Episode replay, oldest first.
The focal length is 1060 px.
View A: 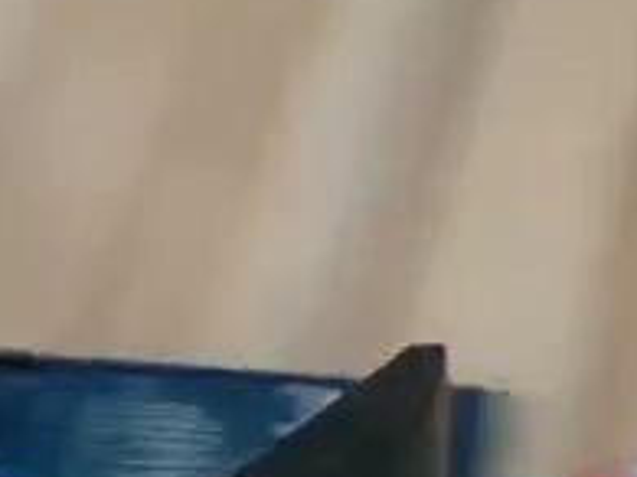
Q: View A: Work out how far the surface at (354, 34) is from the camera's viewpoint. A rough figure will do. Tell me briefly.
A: 259 millimetres, roughly.
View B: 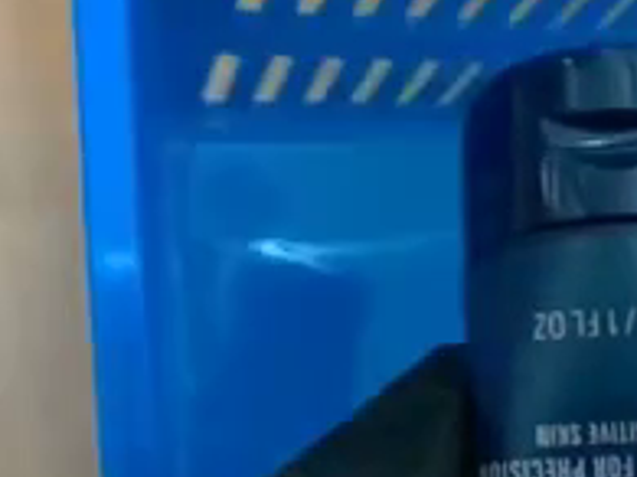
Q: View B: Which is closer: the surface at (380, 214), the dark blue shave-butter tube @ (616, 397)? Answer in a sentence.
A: The dark blue shave-butter tube @ (616, 397) is closest.
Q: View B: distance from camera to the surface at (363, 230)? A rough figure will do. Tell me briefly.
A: 161 millimetres, roughly.
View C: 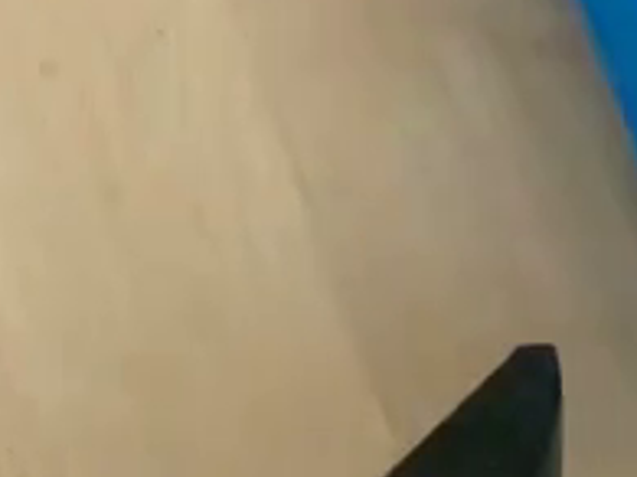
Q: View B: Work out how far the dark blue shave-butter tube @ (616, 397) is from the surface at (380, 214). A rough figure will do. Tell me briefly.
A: Roughly 83 millimetres.
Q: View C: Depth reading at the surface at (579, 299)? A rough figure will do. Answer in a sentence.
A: I'd say 153 millimetres.
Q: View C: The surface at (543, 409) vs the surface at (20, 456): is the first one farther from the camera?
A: nope
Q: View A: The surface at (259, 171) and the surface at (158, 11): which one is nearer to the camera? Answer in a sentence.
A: It looks like the surface at (259, 171) is nearer.
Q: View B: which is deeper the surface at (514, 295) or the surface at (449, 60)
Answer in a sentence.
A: The surface at (449, 60) lies farther out.
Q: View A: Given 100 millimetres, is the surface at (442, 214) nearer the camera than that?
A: nope
